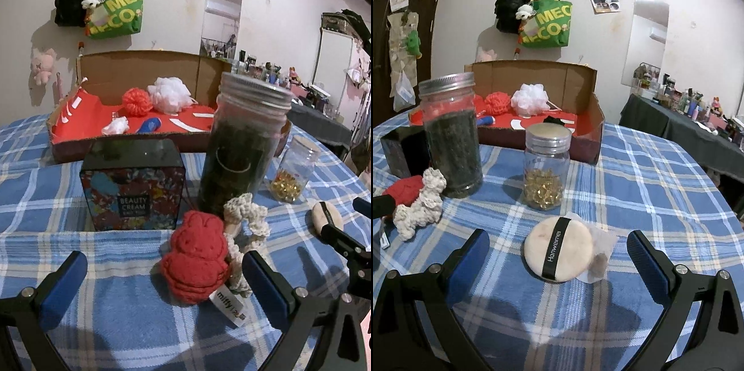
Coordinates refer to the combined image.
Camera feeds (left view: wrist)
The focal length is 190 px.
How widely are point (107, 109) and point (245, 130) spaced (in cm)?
36.1

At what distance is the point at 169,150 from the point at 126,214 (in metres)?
0.06

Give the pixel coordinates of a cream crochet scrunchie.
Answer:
(245, 228)

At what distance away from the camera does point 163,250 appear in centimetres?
14.2

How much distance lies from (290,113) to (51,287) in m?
1.11

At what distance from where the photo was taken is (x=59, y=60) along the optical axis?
0.84 metres

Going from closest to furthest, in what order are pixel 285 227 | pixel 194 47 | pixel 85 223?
pixel 85 223 → pixel 285 227 → pixel 194 47

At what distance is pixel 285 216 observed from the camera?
195mm

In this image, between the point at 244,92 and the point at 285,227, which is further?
the point at 285,227

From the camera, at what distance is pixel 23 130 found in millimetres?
285

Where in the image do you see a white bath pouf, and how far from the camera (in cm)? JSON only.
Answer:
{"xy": [169, 93], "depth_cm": 35.9}

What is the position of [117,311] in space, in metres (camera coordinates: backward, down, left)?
(-0.097, 0.083, 0.043)

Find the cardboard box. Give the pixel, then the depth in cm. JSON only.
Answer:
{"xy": [142, 64], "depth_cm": 36.4}

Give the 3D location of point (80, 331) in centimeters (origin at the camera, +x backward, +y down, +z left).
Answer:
(-7.9, 9.3, 6.4)

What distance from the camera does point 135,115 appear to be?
0.35m

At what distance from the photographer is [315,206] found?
7.71 inches

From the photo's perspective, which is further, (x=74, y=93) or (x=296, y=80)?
(x=296, y=80)

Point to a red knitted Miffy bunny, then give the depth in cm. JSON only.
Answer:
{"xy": [195, 257], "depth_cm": 11.3}

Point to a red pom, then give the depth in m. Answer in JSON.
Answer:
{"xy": [137, 101], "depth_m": 0.328}

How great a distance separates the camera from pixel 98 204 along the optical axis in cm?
12.1

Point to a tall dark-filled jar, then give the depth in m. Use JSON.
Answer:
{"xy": [243, 145], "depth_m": 0.130}

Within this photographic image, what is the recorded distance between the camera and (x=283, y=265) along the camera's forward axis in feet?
0.48

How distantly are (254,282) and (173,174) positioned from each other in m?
0.08
